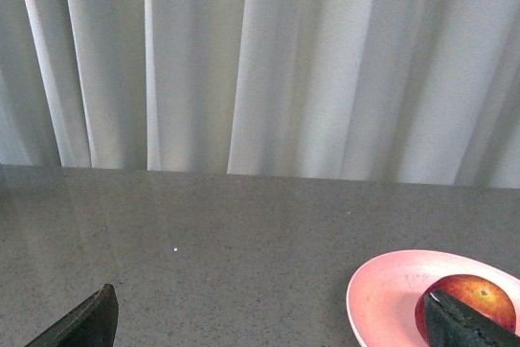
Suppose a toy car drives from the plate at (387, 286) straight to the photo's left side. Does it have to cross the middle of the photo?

Yes

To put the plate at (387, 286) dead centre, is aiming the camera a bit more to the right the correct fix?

Yes

